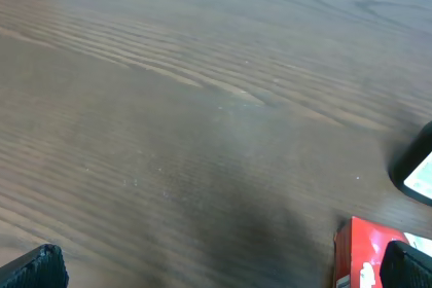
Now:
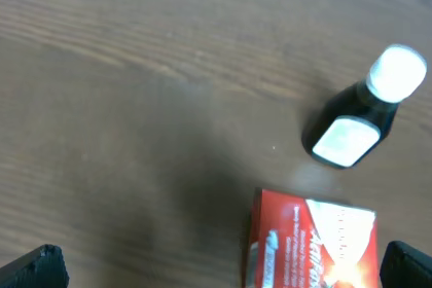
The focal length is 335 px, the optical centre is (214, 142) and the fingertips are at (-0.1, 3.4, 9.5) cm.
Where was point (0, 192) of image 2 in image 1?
[76, 195]
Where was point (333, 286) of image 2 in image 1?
out of view
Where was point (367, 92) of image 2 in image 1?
out of view
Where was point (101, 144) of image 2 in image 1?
[176, 158]
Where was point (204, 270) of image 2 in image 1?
out of view
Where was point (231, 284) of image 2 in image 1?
out of view
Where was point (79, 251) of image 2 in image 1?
[148, 264]
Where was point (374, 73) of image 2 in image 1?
out of view
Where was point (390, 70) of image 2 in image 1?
out of view
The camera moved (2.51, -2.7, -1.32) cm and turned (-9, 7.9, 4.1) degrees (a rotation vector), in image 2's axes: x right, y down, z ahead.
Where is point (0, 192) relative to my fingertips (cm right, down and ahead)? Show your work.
Same point in image 1: (76, 195)
Lens distortion: small
Without the rotation = (76, 195) rotated by (9, -7.9, -4.1) degrees = (24, 156)
Shift in y = 156 - 192 = -36 px
Pixels from centre = 156 - 142 = 14 px
Depth = (focal length * move down - pixels from centre * move ahead) / shift = (335 * (-2.7) - 14 * (-1.32)) / (-36) = (-904.5 - (-18.48)) / (-36) = -886.02 / (-36) = 24.6 cm
Right of the camera ~ -15.9 cm
Down from the camera ~ 3.8 cm
Offset = (right, down, depth) - fingertips = (-15.9, 3.8, 24.6) - (-0.1, 3.4, 9.5) = (-15.8, 0.4, 15.1) cm
Between the fingers? no
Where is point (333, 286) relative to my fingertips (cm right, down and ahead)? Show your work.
Same point in image 1: out of view, so can't triangulate
Depth ~ 21.3 cm
Right of the camera = (x - centre x) * depth / focal length = (333 - 214) * 21.3 / 335 = 7.6 cm
Down from the camera = (y - centre y) * depth / focal length = (286 - 142) * 21.3 / 335 = 9.2 cm
Offset = (right, down, depth) - fingertips = (7.6, 9.2, 21.3) - (-0.1, 3.4, 9.5) = (7.7, 5.8, 11.8) cm
Between the fingers? no
